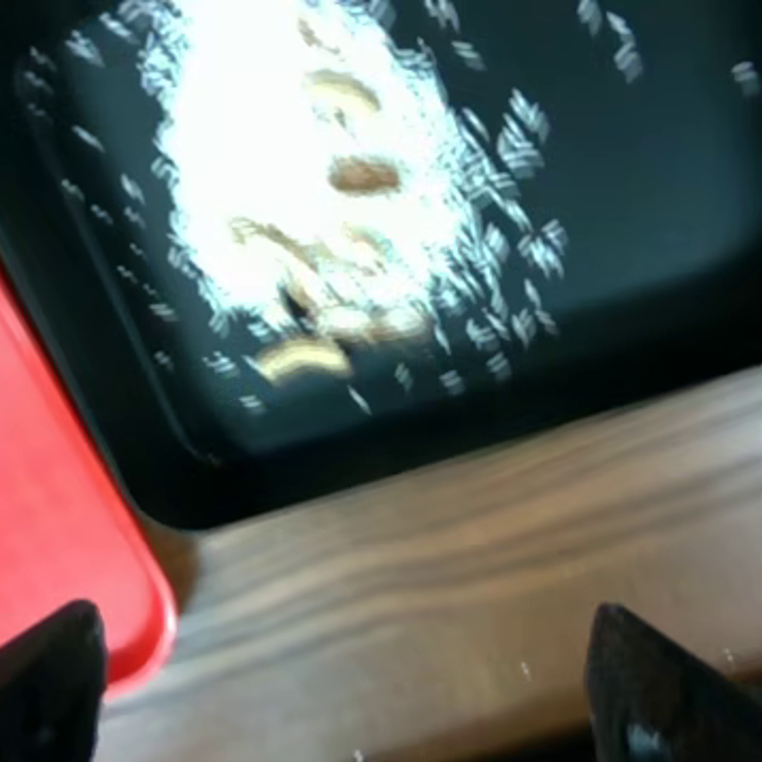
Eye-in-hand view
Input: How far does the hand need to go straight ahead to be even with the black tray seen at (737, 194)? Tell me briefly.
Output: 0.169 m.
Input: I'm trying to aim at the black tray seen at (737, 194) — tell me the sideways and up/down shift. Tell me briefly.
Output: Roughly 0.133 m to the right and 0.032 m up.
